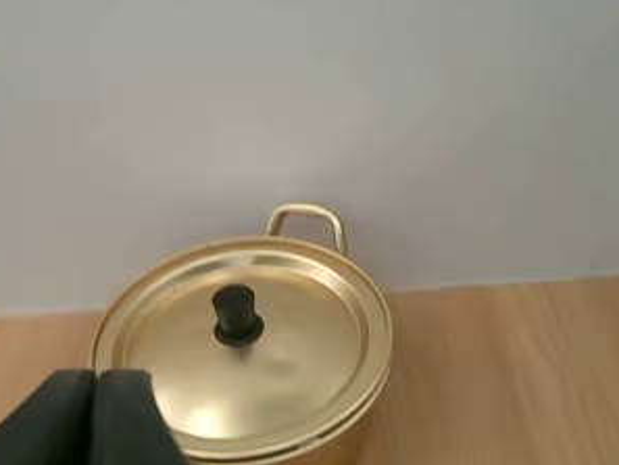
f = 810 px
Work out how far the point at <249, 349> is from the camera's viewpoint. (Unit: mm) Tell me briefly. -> 444 mm or so.
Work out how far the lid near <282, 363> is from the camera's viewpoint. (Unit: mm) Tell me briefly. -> 435 mm or so.
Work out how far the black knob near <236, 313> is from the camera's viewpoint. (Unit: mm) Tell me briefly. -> 439 mm or so.
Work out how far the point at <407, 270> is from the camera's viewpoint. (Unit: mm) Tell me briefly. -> 575 mm or so.
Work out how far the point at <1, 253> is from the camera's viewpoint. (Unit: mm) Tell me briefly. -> 570 mm or so.
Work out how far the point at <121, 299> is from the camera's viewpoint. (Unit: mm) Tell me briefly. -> 487 mm or so.
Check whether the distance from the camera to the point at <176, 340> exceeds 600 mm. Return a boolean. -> False
